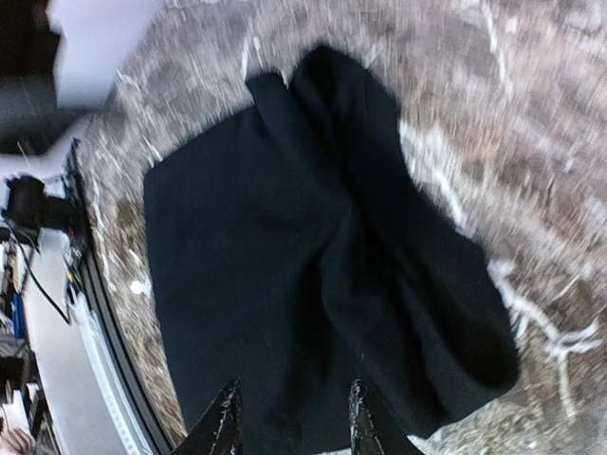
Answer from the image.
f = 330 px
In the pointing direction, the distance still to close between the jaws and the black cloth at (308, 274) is eight centimetres.
